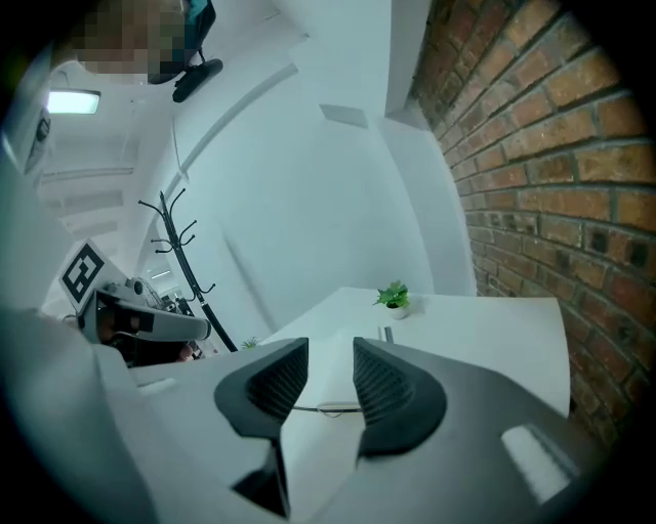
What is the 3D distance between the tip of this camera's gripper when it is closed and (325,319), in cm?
48.9

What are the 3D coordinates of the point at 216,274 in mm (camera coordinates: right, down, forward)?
(-956, 132, 1188)

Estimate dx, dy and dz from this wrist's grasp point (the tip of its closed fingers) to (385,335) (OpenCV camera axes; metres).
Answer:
(0.159, 0.141, 0.254)

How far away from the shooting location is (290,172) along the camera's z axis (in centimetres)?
81.2

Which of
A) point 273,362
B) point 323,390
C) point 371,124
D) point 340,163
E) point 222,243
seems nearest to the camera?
point 273,362

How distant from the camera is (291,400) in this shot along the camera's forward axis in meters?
0.07

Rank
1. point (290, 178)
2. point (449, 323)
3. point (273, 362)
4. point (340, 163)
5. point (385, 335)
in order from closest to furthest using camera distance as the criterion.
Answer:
point (273, 362), point (449, 323), point (385, 335), point (340, 163), point (290, 178)

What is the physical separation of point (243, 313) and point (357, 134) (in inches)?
60.22

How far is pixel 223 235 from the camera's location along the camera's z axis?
1059 millimetres

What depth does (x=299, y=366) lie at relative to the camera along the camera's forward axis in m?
0.09

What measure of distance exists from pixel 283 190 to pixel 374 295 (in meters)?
0.75

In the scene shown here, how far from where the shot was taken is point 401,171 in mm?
545

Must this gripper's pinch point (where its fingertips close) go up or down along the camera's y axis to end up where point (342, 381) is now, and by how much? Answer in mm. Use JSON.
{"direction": "down", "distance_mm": 191}

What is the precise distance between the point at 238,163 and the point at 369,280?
3.763 ft

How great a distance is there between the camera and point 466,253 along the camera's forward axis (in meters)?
0.54

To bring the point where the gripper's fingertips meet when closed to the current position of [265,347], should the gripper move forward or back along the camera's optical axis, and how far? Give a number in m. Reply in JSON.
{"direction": "back", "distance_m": 0.021}

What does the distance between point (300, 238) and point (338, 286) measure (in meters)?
0.36

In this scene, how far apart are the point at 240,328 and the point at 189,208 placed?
121.7 cm

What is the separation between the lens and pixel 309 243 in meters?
0.89

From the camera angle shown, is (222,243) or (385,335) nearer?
(385,335)

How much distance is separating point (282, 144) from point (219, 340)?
2086 millimetres

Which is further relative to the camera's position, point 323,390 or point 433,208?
point 433,208

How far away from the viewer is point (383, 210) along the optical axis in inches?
28.80

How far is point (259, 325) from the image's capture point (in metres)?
1.20

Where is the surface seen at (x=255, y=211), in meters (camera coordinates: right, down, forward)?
(-0.459, -0.315, 0.934)

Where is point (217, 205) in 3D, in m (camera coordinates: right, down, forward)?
(-0.826, -0.416, 1.005)

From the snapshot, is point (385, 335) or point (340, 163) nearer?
point (385, 335)
